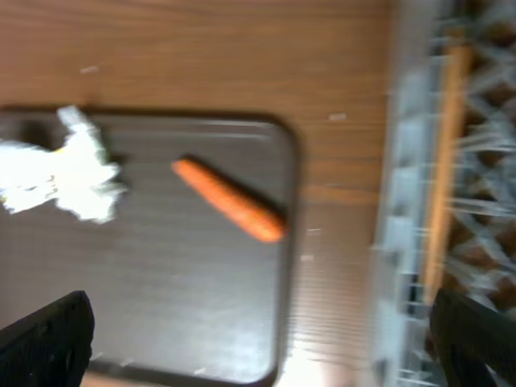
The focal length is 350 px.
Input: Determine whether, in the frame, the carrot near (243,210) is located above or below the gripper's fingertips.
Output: Above.
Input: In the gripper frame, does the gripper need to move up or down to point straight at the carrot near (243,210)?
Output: down
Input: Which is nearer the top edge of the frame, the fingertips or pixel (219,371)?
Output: The fingertips.
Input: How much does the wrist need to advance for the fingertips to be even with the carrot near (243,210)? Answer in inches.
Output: 9.6
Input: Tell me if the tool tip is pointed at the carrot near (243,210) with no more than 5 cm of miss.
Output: No.
